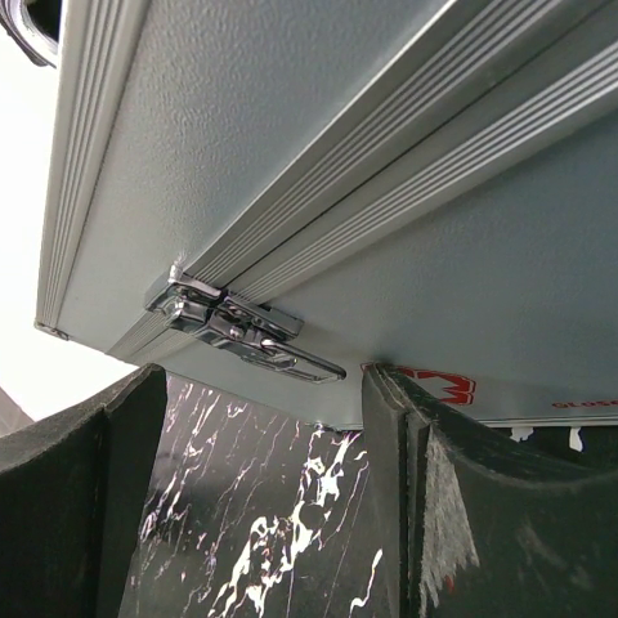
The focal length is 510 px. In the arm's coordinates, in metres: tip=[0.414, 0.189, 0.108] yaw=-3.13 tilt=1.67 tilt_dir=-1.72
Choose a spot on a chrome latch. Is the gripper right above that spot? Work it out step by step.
Chrome latch: pixel (240, 327)
Where the gripper would land: (263, 370)
Error right in the picture ~ 0.010 m, after correcting for the viewing angle (in raw pixels, the point is left of the landing spot)
Error up in the picture ~ 0.001 m
Picture right, in the arm's axes = (cos(yaw), sin(yaw)) = (cos(-3.13), sin(-3.13)) = (-1.000, -0.012)
Picture up, in the arm's axes = (-sin(yaw), cos(yaw)) = (0.012, -1.000)
Move = error right * picture right + error up * picture up = 0.010 * (-1.000, -0.012) + 0.001 * (0.012, -1.000) = (-0.010, -0.001) m
Target = tip + move = (0.414, 0.189) + (-0.010, -0.001) = (0.404, 0.188) m
Distance to move = sqrt((-0.010)**2 + (-0.001)**2) = 0.010 m
Lined up (within 0.02 m)? 0.010 < 0.02, so yes
